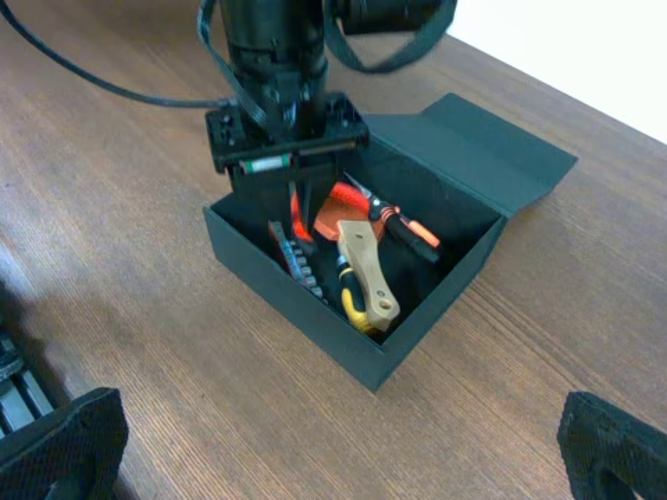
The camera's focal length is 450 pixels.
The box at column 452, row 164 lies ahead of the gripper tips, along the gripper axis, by 38.7 cm.
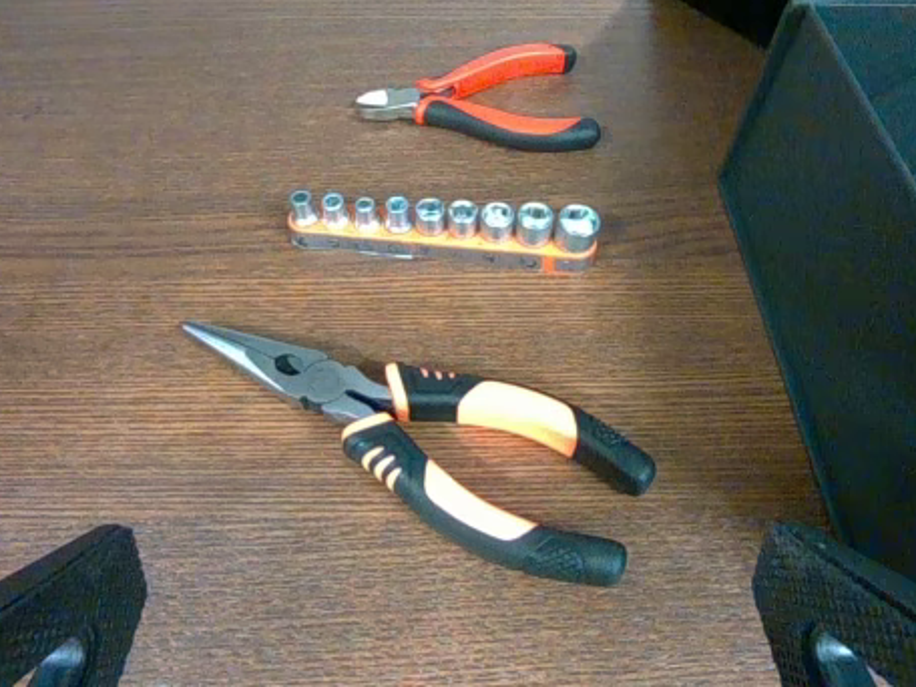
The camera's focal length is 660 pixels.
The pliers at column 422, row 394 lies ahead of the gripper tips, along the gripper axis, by 10.9 cm.
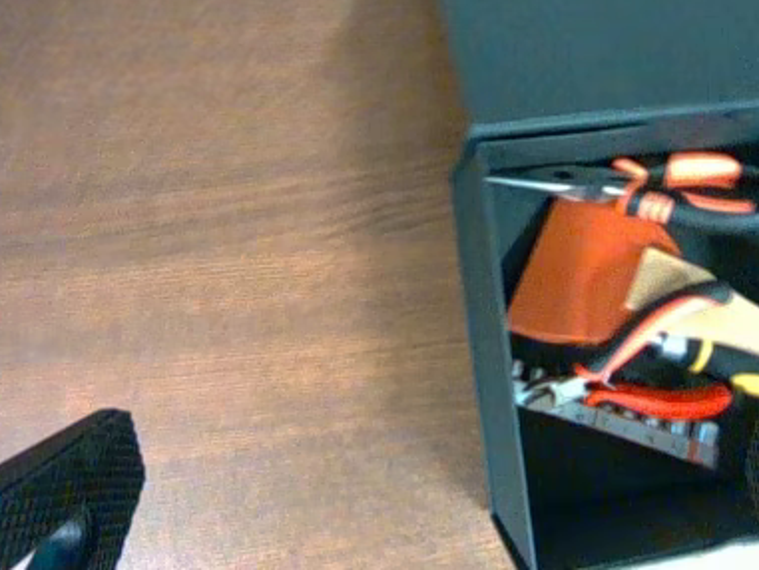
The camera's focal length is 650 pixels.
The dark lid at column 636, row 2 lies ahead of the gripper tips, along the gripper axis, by 25.5 cm.
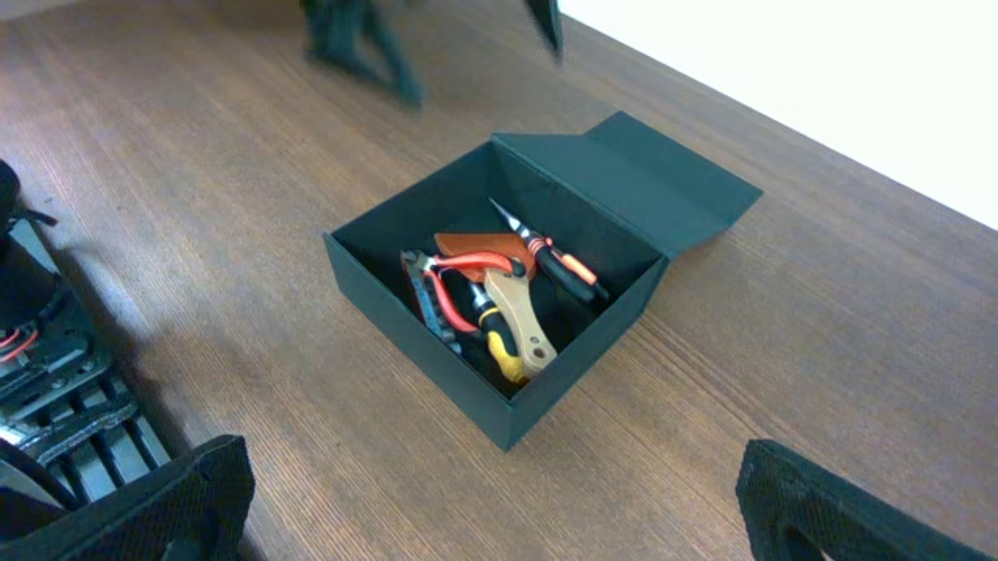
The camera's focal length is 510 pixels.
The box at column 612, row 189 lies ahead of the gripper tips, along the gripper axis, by 38.5 cm.
